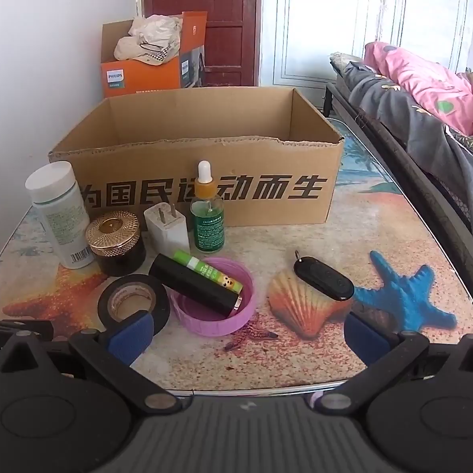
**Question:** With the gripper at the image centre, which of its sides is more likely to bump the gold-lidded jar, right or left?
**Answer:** Left

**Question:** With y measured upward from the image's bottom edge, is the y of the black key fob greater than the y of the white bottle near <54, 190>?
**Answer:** No

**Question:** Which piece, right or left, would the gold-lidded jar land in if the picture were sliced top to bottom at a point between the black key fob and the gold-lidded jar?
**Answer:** Left

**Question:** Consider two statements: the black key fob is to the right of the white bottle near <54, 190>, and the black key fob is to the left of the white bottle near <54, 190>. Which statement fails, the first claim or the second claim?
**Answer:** The second claim

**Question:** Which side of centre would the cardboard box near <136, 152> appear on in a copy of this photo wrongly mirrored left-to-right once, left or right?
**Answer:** Right

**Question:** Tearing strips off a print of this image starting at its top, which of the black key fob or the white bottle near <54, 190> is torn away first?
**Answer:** The white bottle

